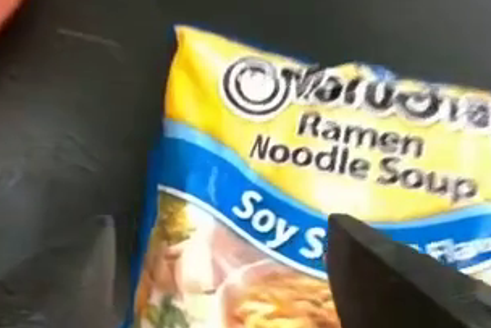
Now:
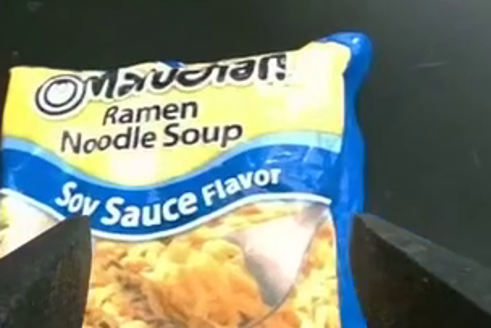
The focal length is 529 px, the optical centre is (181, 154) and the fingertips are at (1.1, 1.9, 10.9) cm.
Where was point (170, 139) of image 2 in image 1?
[387, 175]
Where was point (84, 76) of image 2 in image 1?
[277, 65]
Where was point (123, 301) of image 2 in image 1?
out of view
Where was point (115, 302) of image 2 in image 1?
out of view
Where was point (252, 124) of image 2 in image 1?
[488, 183]
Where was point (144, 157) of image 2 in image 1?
[353, 188]
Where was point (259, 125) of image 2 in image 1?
out of view
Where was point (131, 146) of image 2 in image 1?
[336, 170]
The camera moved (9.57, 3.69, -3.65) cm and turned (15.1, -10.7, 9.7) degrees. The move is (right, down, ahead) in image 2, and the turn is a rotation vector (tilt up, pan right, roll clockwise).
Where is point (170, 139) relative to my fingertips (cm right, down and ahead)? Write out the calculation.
In image 1: (387, 175)
Lens distortion: small
With the camera's turn undone = (387, 175) rotated by (-15.1, 10.7, -9.7) degrees = (536, 278)
Shift in x = 536 − 170 = 366 px
Pixels from centre = 536 − 181 = 355 px
Depth = (focal length × move right − pixels from centre × move ahead) ÷ shift = (529 × 9.57 − 355 × (-3.65)) ÷ 366 = (5062.53 − (-1295.75)) ÷ 366 = 6358.28 ÷ 366 = 17.4 cm
Right of the camera = (x − centre x) × depth ÷ focal length = (170 − 181) × 17.4 ÷ 529 = -0.4 cm
Down from the camera = (y − centre y) × depth ÷ focal length = (139 − 154) × 17.4 ÷ 529 = -0.5 cm
From the fingertips = (right, down, depth) − fingertips = (-0.4, -0.5, 17.4) − (1.1, 1.9, 10.9) = (-1.5, -2.4, 6.5) cm
Is that point where the fingertips would close? no
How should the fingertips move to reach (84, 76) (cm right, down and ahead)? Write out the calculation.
In image 1: (277, 65)
Lens distortion: small
With the camera's turn undone = (277, 65) rotated by (-15.1, 10.7, -9.7) degrees = (376, 180)
Shift in x = 376 − 84 = 292 px
Pixels from centre = 376 − 181 = 195 px
Depth = (focal length × move right − pixels from centre × move ahead) ÷ shift = (529 × 9.57 − 195 × (-3.65)) ÷ 292 = (5062.53 − (-711.75)) ÷ 292 = 5774.28 ÷ 292 = 19.8 cm
Right of the camera = (x − centre x) × depth ÷ focal length = (84 − 181) × 19.8 ÷ 529 = -3.6 cm
Down from the camera = (y − centre y) × depth ÷ focal length = (76 − 154) × 19.8 ÷ 529 = -2.9 cm
From the fingertips = (right, down, depth) − fingertips = (-3.6, -2.9, 19.8) − (1.1, 1.9, 10.9) = (-4.7, -4.8, 8.9) cm
Is that point where the fingertips would close? no
